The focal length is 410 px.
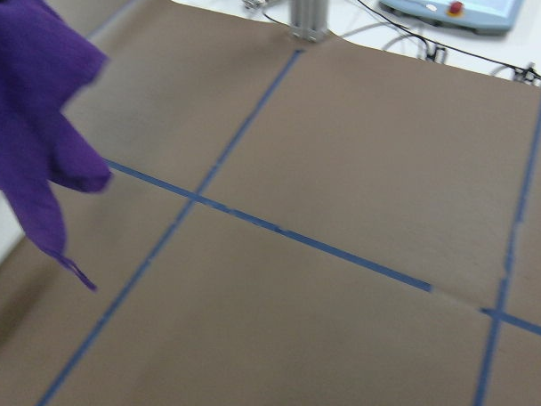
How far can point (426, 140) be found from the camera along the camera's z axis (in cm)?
63.3

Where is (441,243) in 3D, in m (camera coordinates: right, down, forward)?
(0.224, 0.053, 0.536)

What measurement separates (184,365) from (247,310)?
3.72 inches

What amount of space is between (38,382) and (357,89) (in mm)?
611

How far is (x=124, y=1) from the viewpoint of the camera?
93.5 cm

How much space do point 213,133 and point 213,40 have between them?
263 millimetres

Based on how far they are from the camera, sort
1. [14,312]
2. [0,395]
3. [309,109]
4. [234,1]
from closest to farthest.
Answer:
[0,395]
[14,312]
[309,109]
[234,1]

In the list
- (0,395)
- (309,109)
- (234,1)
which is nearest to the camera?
(0,395)

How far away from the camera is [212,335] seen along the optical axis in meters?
0.47

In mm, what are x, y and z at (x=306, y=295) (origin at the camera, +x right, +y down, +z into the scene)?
(45, 114, 510)

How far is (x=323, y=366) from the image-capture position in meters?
0.45

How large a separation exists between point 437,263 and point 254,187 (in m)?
0.27

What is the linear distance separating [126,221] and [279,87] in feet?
1.13

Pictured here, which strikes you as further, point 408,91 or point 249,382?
point 408,91

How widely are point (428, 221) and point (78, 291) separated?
1.514 feet

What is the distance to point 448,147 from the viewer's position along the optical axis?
62.3 centimetres

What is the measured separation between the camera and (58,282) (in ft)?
1.68

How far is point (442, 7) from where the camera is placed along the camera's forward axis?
851 mm

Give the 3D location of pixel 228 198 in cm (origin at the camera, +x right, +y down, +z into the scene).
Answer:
(-6.0, -0.6, 58.2)

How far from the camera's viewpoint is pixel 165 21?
860mm

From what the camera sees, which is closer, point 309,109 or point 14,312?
point 14,312

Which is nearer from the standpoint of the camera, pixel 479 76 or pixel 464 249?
pixel 464 249

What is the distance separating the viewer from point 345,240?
544mm
